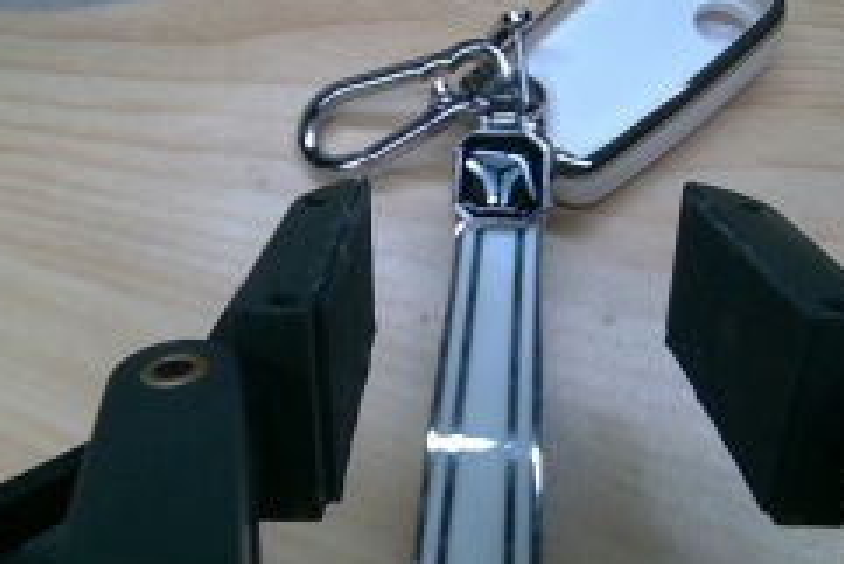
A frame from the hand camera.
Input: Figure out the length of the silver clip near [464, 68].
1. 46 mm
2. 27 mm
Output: 1
